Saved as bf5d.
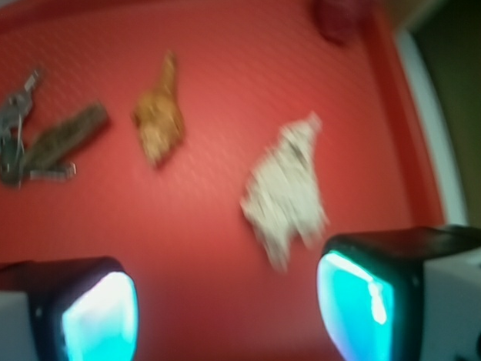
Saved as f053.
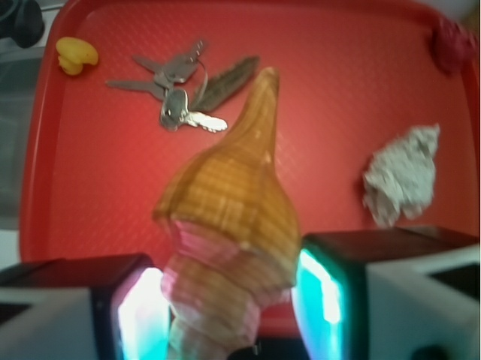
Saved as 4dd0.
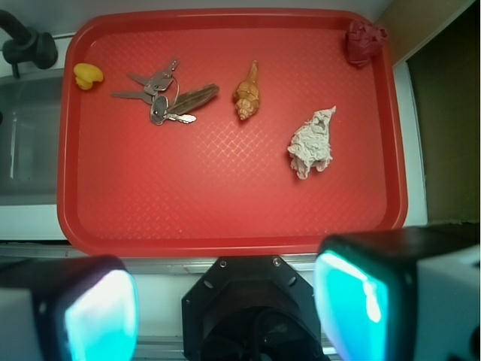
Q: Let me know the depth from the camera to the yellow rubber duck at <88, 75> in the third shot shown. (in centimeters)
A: about 28.3 centimetres
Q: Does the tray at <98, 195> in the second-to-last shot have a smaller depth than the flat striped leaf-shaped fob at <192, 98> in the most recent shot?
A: yes
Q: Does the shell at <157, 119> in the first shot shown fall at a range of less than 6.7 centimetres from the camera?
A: no
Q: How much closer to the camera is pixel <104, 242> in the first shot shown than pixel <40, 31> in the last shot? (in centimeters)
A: 14.5 centimetres
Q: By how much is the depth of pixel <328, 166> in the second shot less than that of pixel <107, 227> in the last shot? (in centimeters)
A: 7.8 centimetres
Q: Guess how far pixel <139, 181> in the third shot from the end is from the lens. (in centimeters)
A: about 16.7 centimetres
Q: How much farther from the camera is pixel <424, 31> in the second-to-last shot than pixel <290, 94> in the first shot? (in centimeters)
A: 3.3 centimetres
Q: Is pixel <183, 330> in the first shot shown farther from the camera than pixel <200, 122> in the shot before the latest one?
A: no
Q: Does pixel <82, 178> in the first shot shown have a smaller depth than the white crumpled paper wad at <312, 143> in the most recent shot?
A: yes
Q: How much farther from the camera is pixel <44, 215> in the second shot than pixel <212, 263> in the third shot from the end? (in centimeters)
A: 3.2 centimetres
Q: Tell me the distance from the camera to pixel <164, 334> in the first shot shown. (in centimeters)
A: about 15.6 centimetres
